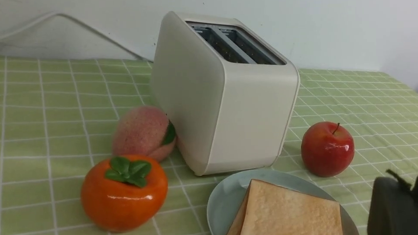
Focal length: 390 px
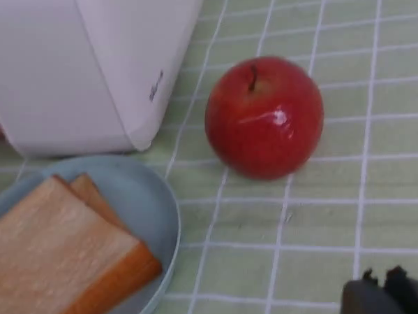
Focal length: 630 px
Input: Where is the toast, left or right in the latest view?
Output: left
